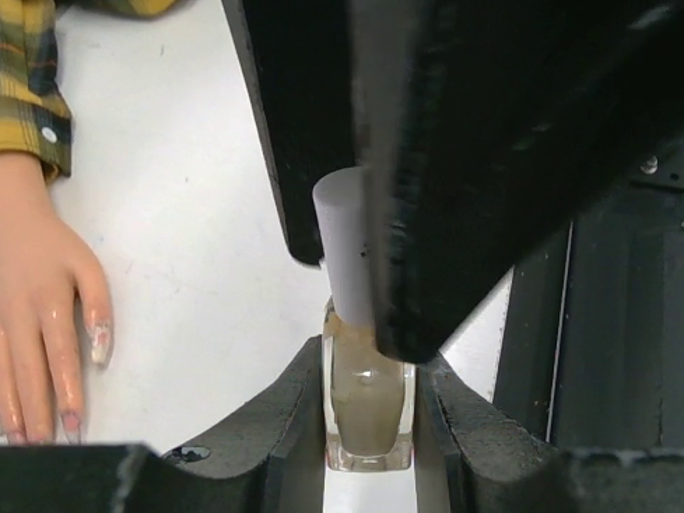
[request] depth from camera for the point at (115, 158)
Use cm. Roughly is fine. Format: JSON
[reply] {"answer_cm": 46}
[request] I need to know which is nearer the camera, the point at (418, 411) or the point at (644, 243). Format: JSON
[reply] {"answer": "point at (418, 411)"}
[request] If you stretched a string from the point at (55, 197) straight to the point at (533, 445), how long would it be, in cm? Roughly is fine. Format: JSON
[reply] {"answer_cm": 45}
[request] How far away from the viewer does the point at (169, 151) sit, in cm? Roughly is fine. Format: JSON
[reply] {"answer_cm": 46}
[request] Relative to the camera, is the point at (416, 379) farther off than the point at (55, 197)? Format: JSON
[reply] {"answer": false}
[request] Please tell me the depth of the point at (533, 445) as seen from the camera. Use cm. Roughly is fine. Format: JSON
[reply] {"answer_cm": 8}
